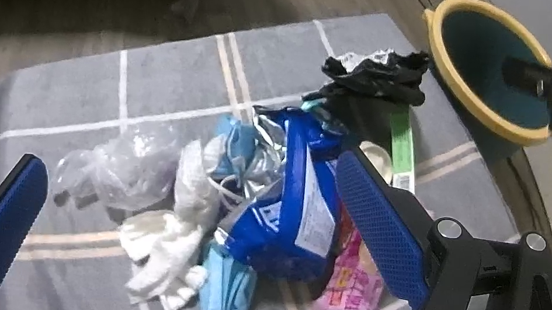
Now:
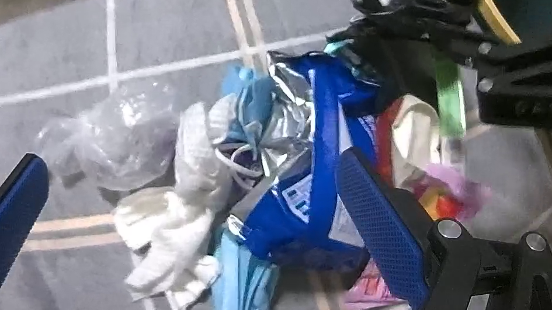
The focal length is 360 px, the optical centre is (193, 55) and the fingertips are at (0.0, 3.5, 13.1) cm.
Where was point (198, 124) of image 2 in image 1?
[195, 155]
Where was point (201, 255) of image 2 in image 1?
[192, 265]
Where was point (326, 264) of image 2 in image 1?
[295, 274]
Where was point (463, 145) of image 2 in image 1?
[412, 181]
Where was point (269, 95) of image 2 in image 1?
[253, 140]
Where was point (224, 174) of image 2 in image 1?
[213, 196]
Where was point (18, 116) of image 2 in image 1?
[39, 147]
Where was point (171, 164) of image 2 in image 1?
[171, 189]
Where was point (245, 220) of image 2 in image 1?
[229, 231]
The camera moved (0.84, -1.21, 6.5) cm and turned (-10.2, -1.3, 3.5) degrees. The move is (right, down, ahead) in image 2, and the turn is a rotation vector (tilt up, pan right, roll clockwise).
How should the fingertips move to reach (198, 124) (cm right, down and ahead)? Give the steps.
In image 1: (195, 155)
Lens distortion: too large to triangulate
Depth: about 20.8 cm
Right of the camera = (x - centre x) * depth / focal length = (198 - 193) * 20.8 / 360 = 0.3 cm
Down from the camera = (y - centre y) * depth / focal length = (124 - 55) * 20.8 / 360 = 4.0 cm
Offset = (right, down, depth) - fingertips = (0.3, 4.0, 20.8) - (0.0, 3.5, 13.1) = (0.3, 0.5, 7.7) cm
Would closing now pinch that exact spot? no
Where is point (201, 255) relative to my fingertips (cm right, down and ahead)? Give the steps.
In image 1: (192, 265)
Lens distortion: too large to triangulate
Depth: about 20.7 cm
Right of the camera: about 0.6 cm
Down from the camera: about 13.0 cm
Offset = (right, down, depth) - fingertips = (0.6, 13.0, 20.7) - (0.0, 3.5, 13.1) = (0.6, 9.5, 7.6) cm
Would closing now pinch that exact spot? no
